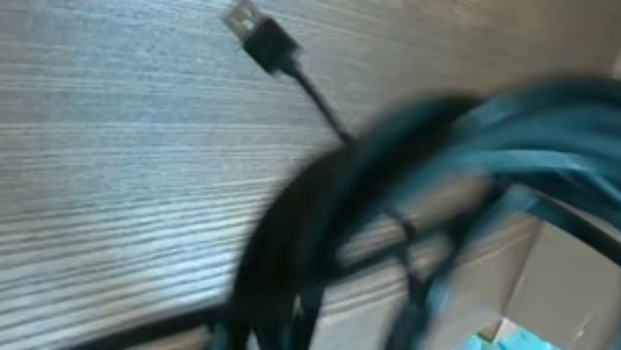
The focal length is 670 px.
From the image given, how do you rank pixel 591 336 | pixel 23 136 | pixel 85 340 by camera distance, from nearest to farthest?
pixel 23 136, pixel 85 340, pixel 591 336

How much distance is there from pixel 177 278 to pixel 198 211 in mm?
44

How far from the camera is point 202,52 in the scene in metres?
0.329

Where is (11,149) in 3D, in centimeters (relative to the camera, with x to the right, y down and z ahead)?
(-12.3, -1.1, 27.0)

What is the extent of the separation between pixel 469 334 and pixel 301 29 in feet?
2.092

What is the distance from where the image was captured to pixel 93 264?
331mm

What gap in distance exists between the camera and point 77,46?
27.4 cm

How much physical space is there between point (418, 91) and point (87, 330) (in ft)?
0.962

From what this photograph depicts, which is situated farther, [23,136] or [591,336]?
[591,336]

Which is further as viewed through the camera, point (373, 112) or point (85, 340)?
point (373, 112)

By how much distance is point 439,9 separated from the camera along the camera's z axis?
481 millimetres

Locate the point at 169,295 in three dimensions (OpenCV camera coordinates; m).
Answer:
(-0.083, 0.071, 0.387)

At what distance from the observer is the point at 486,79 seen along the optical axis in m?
0.590

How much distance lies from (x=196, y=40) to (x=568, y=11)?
0.472 m

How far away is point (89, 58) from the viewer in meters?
0.280

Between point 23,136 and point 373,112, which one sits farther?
point 373,112

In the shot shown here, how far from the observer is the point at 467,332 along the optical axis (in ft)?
2.899

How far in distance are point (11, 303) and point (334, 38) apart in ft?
0.759

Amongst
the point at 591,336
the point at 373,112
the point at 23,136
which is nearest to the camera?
the point at 23,136

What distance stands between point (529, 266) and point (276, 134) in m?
0.666

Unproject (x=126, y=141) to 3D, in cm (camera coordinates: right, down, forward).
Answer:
(-8.8, -1.6, 31.5)

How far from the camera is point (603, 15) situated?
750mm

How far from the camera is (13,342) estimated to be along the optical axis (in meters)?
0.313
